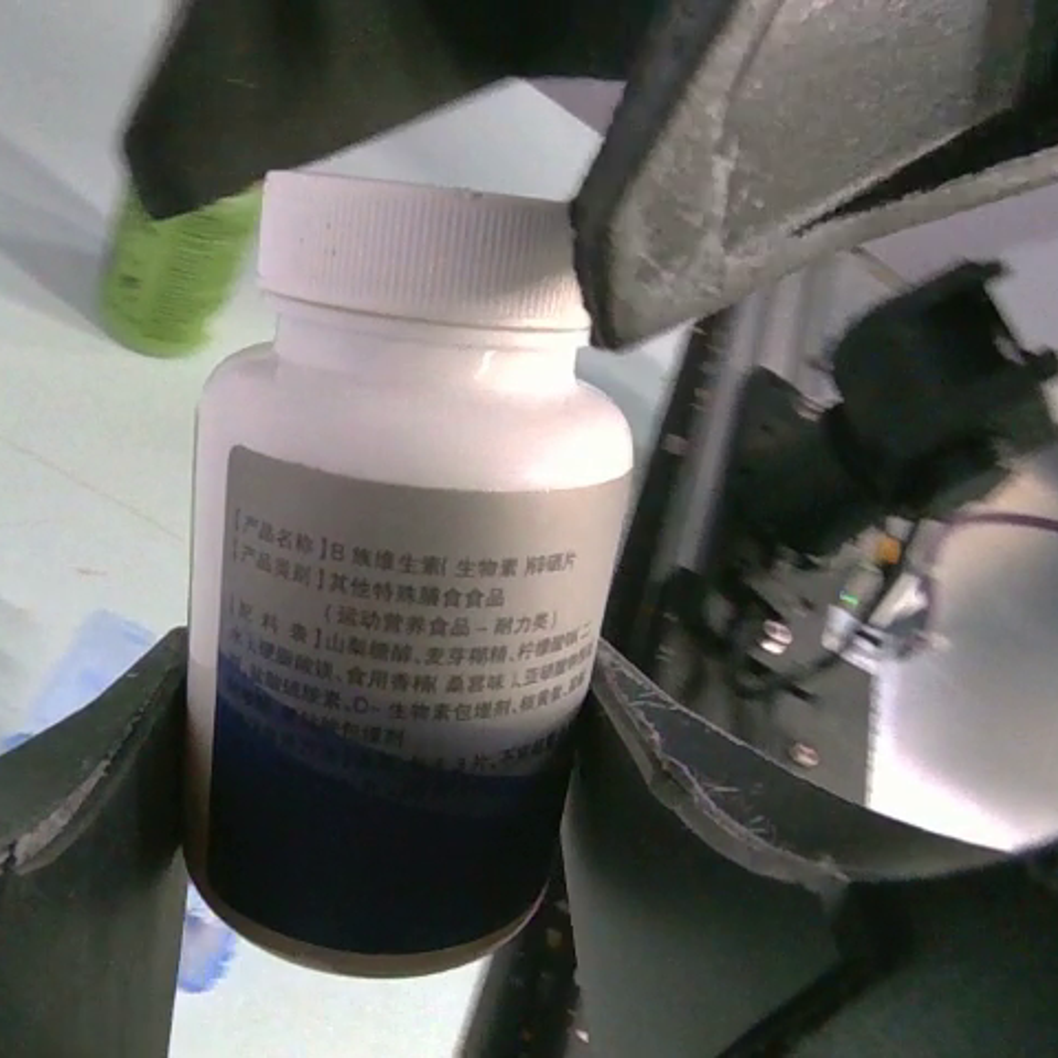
**Question:** Give me the width of the white round plastic bottle seen at (417, 457), please. No need to be exact.
**Answer:** ~2 inches

**Question:** What distance separates the green bottle seen at (177, 258) from the camera? No need to be exact.
**Answer:** ~13 inches

**Question:** I'm curious how long the white round plastic bottle seen at (417, 457) is. No need to be exact.
**Answer:** ~3 inches

